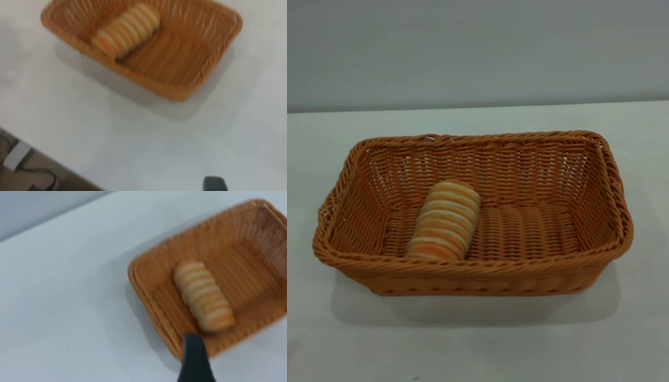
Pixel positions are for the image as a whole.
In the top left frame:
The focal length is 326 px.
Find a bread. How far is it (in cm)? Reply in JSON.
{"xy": [127, 28], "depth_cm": 57.0}
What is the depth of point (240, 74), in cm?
59.7
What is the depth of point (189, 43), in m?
0.609
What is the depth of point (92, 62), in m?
0.602
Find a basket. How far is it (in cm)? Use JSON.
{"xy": [175, 91], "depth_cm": 47.0}
